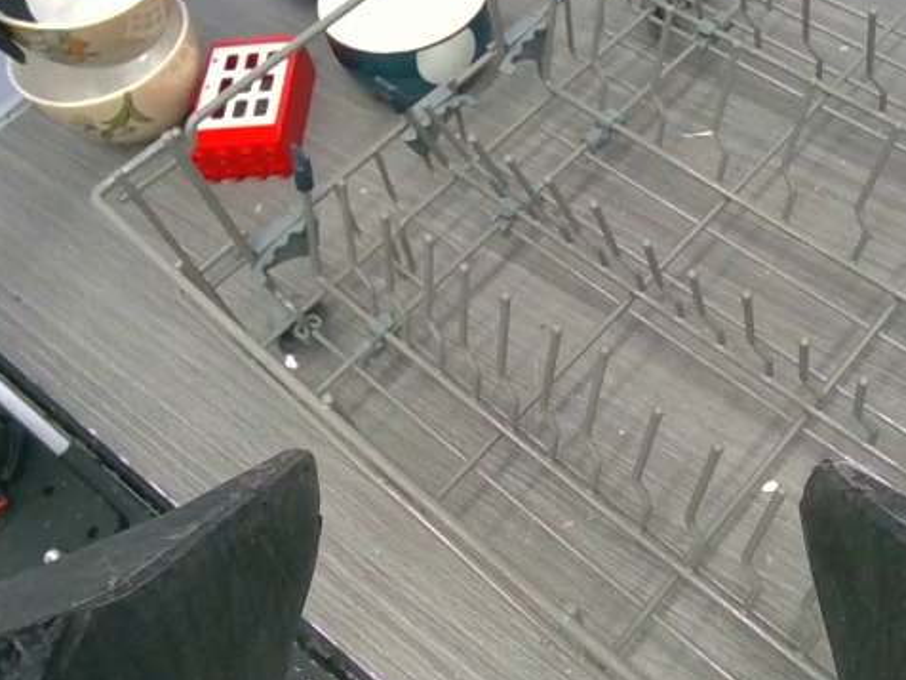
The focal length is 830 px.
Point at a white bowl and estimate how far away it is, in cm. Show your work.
Position in the image: (124, 101)
Endpoints: (46, 114), (200, 54)
Size in pixels = sqrt((200 - 46)^2 + (114 - 54)^2) = 165 px
Real size ≈ 10.1 cm
Depth = focal length * real size / size in pixels = 830 * 10.1 / 165 = 50.8 cm
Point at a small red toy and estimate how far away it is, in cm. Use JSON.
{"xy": [252, 130], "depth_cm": 52.3}
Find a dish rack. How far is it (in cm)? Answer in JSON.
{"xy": [745, 244], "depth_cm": 49.1}
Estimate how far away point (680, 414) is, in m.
0.445
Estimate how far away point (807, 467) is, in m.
0.425
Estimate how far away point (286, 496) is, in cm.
13.2
